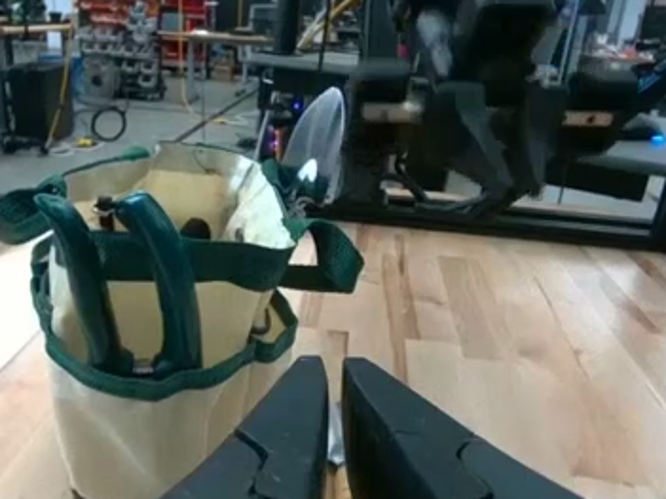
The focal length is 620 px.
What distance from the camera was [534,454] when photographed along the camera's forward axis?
0.384 m

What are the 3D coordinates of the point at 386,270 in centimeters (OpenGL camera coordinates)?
(5.3, -2.2, -63.6)

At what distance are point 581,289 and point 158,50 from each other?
4.116 meters

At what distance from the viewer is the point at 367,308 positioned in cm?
55.1

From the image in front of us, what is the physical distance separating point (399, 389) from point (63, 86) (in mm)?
3984

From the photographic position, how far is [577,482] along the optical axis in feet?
1.189

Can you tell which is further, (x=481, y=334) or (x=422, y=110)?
(x=481, y=334)

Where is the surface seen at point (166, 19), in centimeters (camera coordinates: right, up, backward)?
(-115.2, 157.4, -418.6)

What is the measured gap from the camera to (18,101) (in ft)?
11.488

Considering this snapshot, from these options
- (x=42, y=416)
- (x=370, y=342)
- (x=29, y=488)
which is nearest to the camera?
(x=29, y=488)

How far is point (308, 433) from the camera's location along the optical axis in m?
0.075

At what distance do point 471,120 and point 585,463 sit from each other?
0.728 ft

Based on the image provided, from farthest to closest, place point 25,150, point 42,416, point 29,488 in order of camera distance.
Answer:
1. point 25,150
2. point 42,416
3. point 29,488

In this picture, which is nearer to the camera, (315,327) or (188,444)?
(188,444)

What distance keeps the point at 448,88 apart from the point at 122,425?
0.288 metres

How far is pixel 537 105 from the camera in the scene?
0.414 meters

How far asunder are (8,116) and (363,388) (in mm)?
4043

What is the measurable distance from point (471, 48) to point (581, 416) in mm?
257

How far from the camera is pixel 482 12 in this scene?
39.5 centimetres

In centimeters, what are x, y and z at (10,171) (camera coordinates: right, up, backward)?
(-183.7, 44.4, -335.5)

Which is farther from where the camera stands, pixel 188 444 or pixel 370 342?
pixel 370 342

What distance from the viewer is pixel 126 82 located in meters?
4.242

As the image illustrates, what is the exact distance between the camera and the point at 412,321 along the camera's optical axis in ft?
1.758
